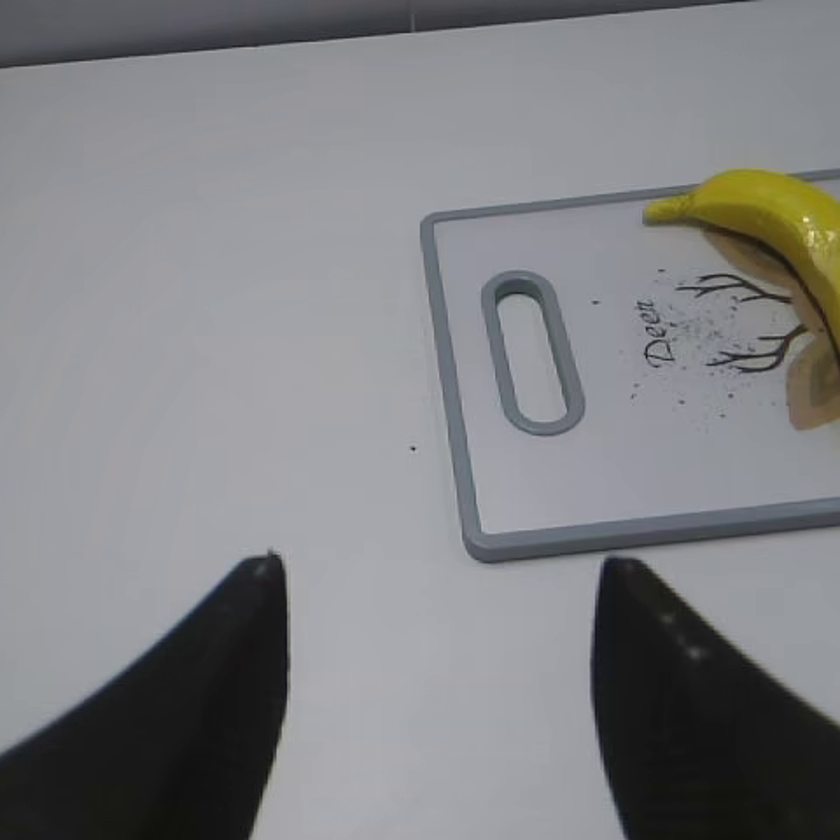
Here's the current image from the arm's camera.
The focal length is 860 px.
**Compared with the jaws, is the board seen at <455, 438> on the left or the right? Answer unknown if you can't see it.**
right

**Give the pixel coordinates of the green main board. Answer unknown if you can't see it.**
unknown

